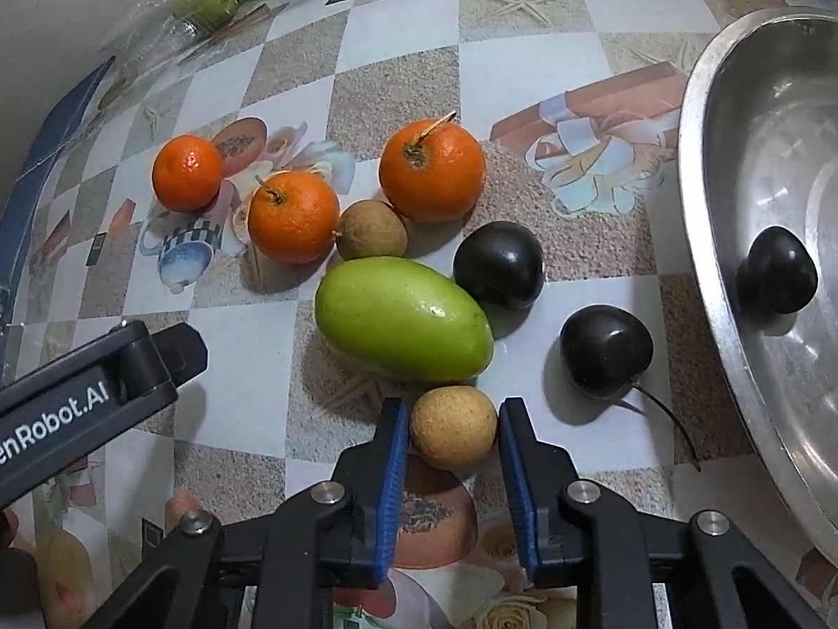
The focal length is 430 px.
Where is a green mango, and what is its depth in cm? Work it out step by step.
Position in the image: (403, 320)
Opposite edges: (318, 288), (492, 351)
Span in the image = sqrt((492 - 318)^2 + (351 - 288)^2) = 185 px
Actual span: about 5.5 cm
Distance = focal length * actual span / span in the image = 430 * 5.5 / 185 = 12.8 cm
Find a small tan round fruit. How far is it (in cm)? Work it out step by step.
Position in the image: (454, 426)
Opposite edges: (453, 385), (453, 468)
Span in the image = 468 - 385 = 83 px
Actual span: about 2.4 cm
Distance = focal length * actual span / span in the image = 430 * 2.4 / 83 = 12.4 cm
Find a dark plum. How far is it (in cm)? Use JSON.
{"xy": [606, 349], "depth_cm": 11.3}
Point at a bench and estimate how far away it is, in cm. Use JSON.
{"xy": [392, 45], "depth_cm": 19.7}
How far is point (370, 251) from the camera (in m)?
0.141
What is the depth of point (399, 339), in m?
0.118
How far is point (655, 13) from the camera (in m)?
0.165
